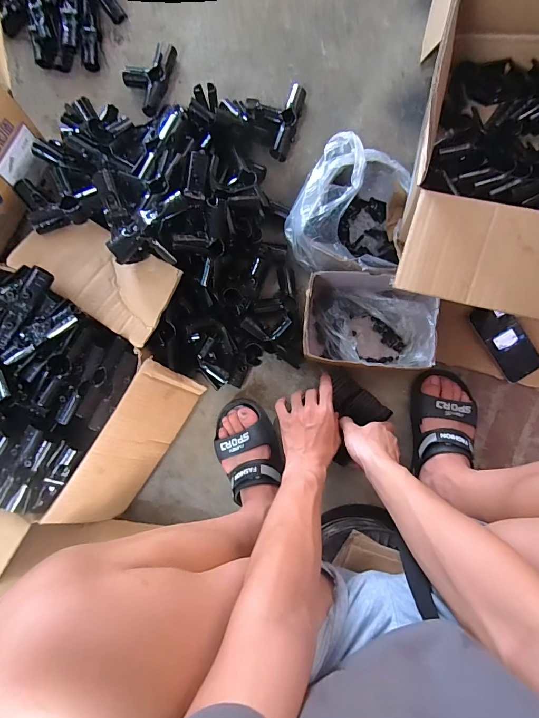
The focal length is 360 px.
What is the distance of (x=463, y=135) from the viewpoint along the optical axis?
1.801 ft

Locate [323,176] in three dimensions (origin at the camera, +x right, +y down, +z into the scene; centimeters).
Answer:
(8.7, -29.3, 57.8)

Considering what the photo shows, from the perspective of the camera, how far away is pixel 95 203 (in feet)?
1.872

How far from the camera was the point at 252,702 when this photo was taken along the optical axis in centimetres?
23.7

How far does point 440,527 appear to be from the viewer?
369 millimetres

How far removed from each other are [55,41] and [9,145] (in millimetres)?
276

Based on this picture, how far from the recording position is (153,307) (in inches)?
22.07

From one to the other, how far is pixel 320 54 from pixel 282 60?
0.075 m

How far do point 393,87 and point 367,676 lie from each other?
89.5cm

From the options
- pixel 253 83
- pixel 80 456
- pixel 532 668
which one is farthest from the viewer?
pixel 253 83

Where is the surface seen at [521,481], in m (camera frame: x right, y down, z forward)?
(0.294, 0.142, 0.419)

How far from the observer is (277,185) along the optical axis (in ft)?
2.268

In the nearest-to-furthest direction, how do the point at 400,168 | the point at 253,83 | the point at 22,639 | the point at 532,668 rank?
the point at 22,639, the point at 532,668, the point at 400,168, the point at 253,83

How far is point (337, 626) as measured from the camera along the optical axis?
39.1 centimetres

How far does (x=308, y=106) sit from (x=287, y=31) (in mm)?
166

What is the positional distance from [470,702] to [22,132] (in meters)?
0.943

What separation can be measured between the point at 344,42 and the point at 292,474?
32.25 inches

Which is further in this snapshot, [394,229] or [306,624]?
[394,229]

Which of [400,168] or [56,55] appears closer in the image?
[400,168]

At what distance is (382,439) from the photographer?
1.773ft

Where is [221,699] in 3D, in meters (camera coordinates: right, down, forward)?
(-0.032, 0.229, 0.242)

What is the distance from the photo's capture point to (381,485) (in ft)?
1.510

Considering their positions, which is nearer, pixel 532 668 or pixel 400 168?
pixel 532 668
